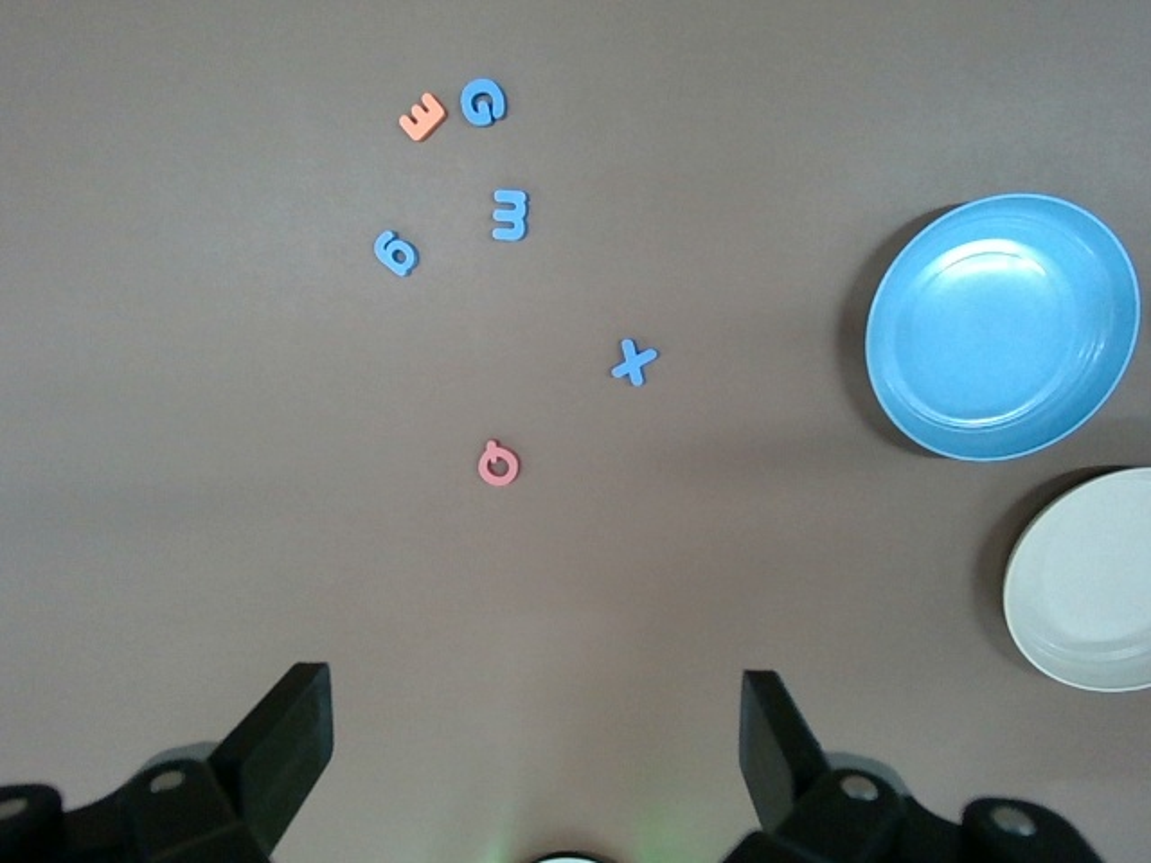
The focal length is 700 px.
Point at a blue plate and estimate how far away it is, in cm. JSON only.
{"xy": [1004, 313], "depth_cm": 53.2}
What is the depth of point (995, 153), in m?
0.509
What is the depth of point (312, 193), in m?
0.539
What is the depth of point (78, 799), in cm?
69.6
